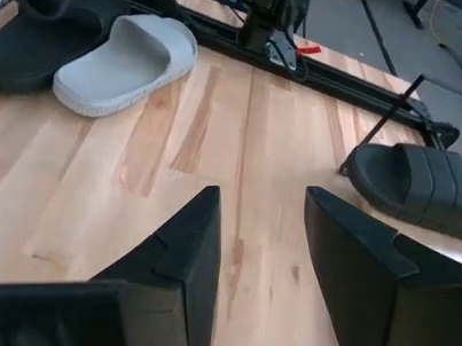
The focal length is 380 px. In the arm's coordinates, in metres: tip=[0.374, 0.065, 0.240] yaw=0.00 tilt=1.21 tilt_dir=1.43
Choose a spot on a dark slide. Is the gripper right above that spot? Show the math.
Dark slide: pixel (410, 178)
Going straight down, the gripper lands: below the picture
Error right in the picture ≈ 0.256 m
Error up in the picture ≈ 0.212 m
Picture right, in the arm's axes = (cos(yaw), sin(yaw)) = (cos(0.00), sin(0.00)) = (1.000, 0.000)
Picture up, in the arm's axes = (-sin(yaw), cos(yaw)) = (0.000, 1.000)
Move = error right × picture right + error up × picture up = 0.256 × (1.000, 0.000) + 0.212 × (0.000, 1.000) = (0.256, 0.212) m
Goal = tip + move = (0.374, 0.065) + (0.256, 0.212) = (0.630, 0.277) m
Length of the move = √(0.256² + 0.212²) = 0.332 m
Lined up (within 0.02 m)? 0.332 ≥ 0.02, so no
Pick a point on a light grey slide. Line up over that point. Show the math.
Light grey slide: pixel (145, 57)
Going straight down, the gripper lands: below the picture
Error right in the picture ≈ -0.066 m
Error up in the picture ≈ 0.372 m
Picture right, in the arm's axes = (cos(yaw), sin(yaw)) = (cos(0.00), sin(0.00)) = (1.000, 0.000)
Picture up, in the arm's axes = (-sin(yaw), cos(yaw)) = (0.000, 1.000)
Move = error right × picture right + error up × picture up = -0.066 × (1.000, 0.000) + 0.372 × (0.000, 1.000) = (-0.066, 0.372) m
Goal = tip + move = (0.374, 0.065) + (-0.066, 0.372) = (0.308, 0.437) m
Length of the move = √((-0.066)² + 0.372²) = 0.378 m
Lined up already (within 0.02 m)? 0.378 ≥ 0.02, so no
